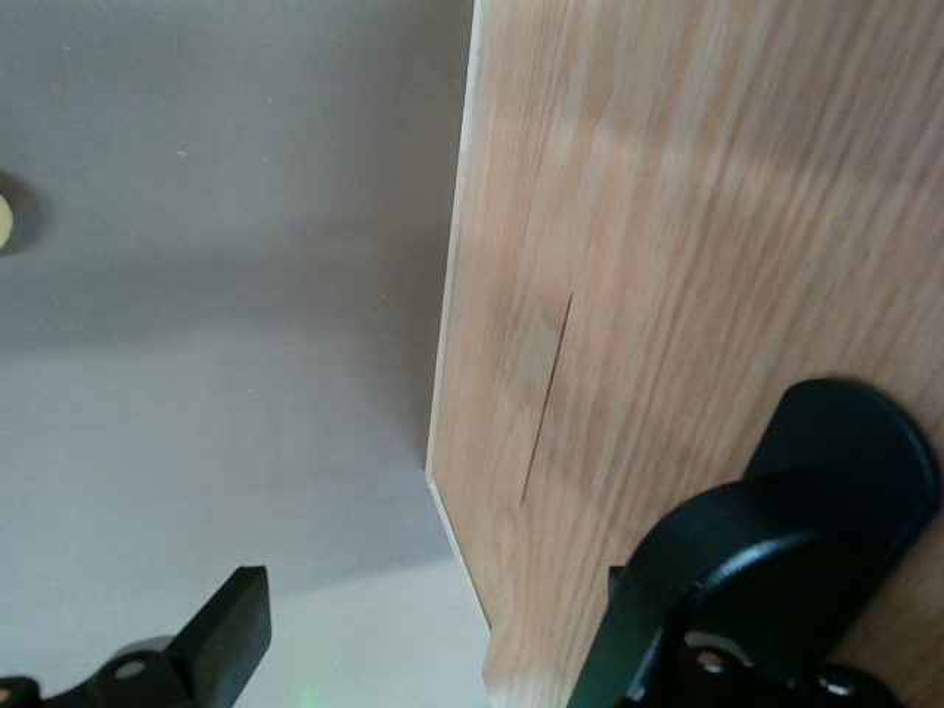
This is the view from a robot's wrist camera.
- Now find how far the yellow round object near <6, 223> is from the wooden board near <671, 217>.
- 27 centimetres
